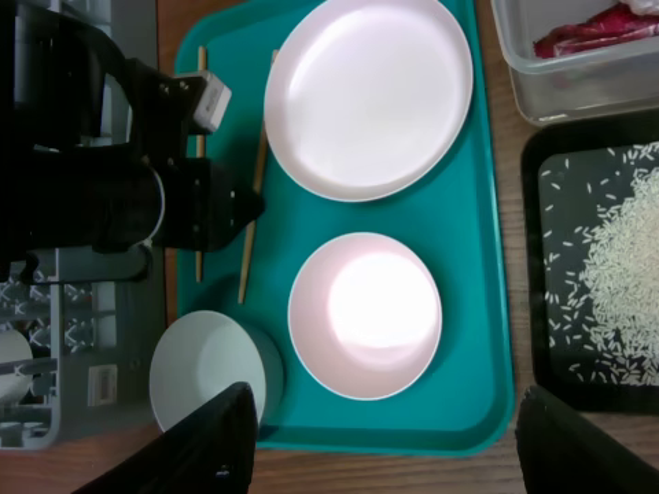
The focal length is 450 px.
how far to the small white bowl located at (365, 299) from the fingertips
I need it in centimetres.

~26.4 centimeters

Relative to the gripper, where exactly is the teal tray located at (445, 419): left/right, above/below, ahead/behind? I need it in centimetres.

Right by 4.6 centimeters, down by 19.2 centimeters, forward by 18.4 centimeters

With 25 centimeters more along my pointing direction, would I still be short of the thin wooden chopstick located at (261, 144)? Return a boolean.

True

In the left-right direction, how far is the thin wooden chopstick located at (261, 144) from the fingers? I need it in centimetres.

Left by 11.9 centimeters

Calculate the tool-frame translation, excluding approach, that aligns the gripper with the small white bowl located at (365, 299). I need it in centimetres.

Left by 1.7 centimeters, down by 11.7 centimeters

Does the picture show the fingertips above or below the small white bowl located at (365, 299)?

Below

